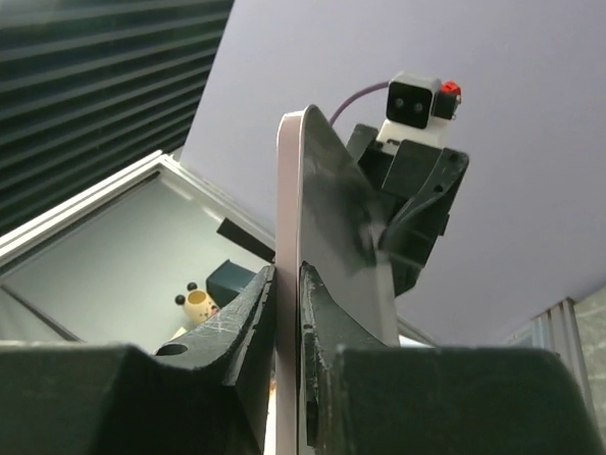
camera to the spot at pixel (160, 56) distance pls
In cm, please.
The camera is 271.8 cm from the spot at pixel (160, 56).
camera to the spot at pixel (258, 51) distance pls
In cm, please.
The camera is 77.6 cm from the spot at pixel (258, 51).
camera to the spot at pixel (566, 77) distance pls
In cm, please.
The camera is 60.2 cm from the spot at pixel (566, 77).
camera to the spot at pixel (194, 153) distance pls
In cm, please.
The camera is 97.9 cm from the spot at pixel (194, 153).
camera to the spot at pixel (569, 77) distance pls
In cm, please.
The camera is 60.0 cm from the spot at pixel (569, 77).
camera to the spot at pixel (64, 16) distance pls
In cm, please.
The camera is 186.9 cm from the spot at pixel (64, 16).
